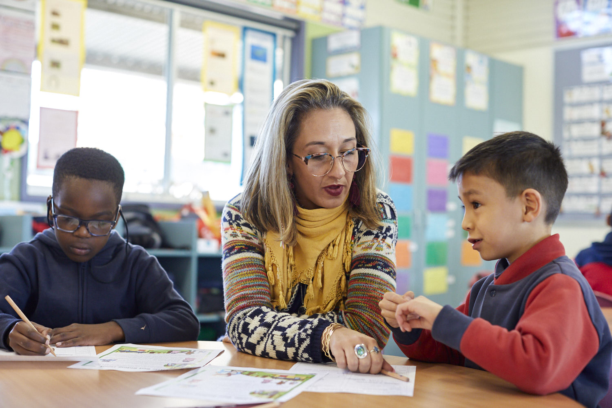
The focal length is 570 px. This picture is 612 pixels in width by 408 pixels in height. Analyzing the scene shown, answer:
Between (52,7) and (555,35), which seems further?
(555,35)

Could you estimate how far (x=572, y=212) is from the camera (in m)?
4.96

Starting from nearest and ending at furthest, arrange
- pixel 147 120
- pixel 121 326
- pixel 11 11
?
pixel 121 326
pixel 11 11
pixel 147 120

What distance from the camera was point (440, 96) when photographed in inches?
189

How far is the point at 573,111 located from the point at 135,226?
3893 mm

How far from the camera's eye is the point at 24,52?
11.4ft

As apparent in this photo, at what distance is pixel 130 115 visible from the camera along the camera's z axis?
4086 millimetres

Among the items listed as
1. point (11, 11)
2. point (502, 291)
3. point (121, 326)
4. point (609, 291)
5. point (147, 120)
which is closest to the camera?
point (502, 291)

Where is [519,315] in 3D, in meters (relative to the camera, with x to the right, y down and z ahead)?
(0.40, 0.21, 1.08)

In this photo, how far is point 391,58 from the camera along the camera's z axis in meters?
4.43

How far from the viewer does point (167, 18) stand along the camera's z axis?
424 cm

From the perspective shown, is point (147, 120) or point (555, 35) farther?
point (555, 35)

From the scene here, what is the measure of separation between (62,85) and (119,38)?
792mm

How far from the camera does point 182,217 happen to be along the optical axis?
397cm

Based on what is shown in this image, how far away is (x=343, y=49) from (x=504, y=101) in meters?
1.71

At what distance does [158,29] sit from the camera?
429cm

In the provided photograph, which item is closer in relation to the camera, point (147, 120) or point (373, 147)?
point (373, 147)

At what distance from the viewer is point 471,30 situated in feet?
19.2

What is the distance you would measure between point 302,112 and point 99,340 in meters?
0.78

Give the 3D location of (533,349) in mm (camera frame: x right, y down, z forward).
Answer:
(371, 237, 938)

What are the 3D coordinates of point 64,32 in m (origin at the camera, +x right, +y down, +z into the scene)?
(-1.56, -1.11, 3.71)

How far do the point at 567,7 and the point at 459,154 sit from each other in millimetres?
1665

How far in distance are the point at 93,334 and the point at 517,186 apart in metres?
1.02
